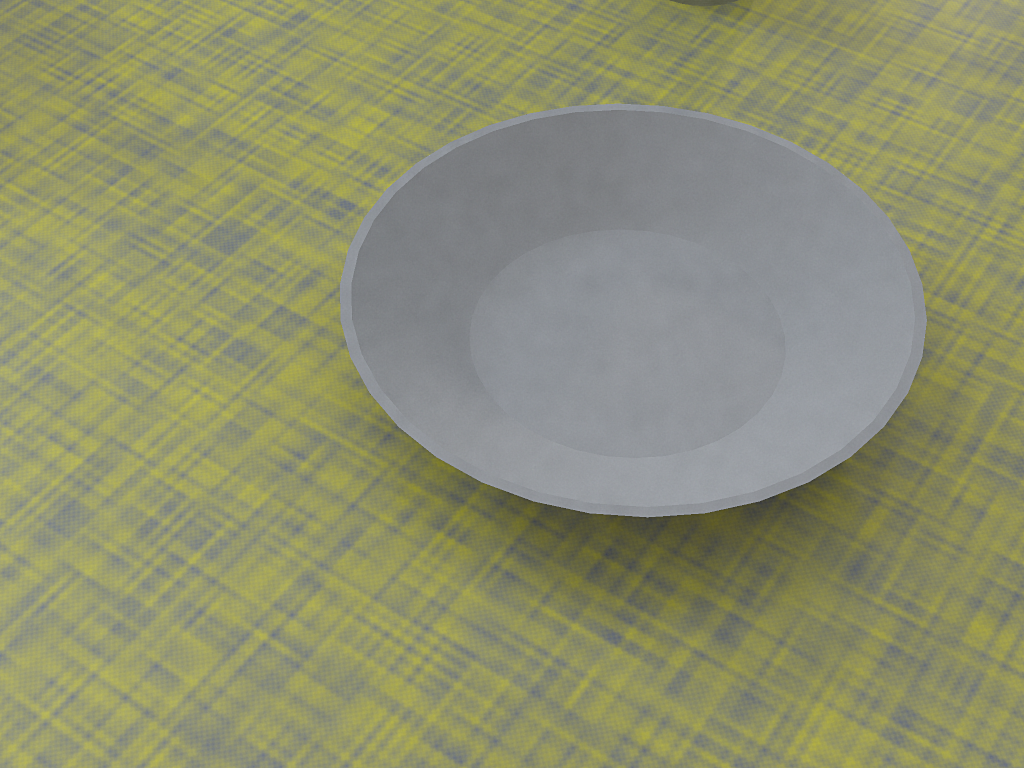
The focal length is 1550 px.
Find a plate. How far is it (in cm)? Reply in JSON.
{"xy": [633, 310], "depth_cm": 43.1}
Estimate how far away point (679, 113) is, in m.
0.458
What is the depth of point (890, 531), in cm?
38.5
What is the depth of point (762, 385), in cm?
41.2
